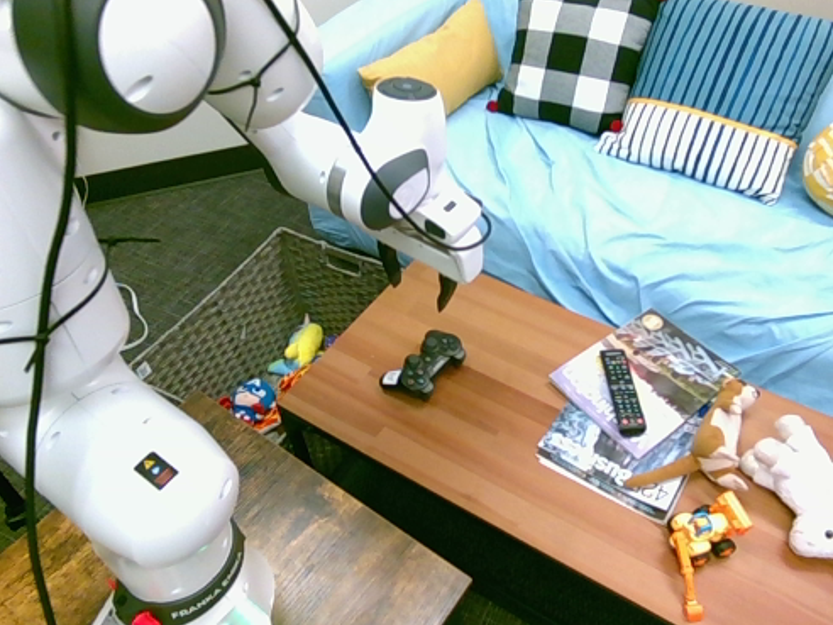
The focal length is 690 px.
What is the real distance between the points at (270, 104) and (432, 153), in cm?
28.8
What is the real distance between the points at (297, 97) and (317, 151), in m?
0.209
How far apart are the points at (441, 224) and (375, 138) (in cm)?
14.7
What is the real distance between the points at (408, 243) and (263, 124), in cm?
38.8
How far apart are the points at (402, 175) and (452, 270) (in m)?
0.200
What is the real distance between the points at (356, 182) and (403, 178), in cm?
5.2
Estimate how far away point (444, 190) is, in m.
0.874
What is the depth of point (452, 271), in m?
0.925
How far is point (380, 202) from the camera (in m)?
0.749
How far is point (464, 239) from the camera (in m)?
0.882
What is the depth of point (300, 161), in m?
0.772
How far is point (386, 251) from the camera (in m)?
1.008
